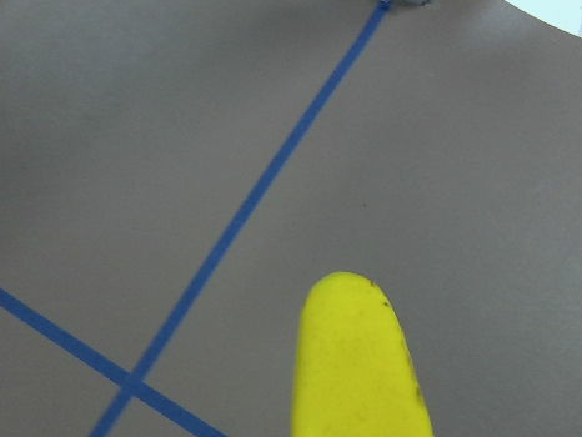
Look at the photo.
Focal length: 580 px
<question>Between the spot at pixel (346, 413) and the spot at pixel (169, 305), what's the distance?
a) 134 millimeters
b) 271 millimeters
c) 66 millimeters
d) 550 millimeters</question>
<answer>b</answer>
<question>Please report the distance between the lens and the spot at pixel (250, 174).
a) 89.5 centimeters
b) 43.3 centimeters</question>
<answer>b</answer>
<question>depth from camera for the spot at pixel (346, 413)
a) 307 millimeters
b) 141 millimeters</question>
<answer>b</answer>
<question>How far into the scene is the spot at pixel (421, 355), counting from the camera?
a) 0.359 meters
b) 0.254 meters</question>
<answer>a</answer>
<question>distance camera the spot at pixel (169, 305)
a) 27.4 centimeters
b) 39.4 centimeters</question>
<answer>b</answer>
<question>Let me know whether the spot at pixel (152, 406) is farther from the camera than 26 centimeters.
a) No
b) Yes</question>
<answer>b</answer>
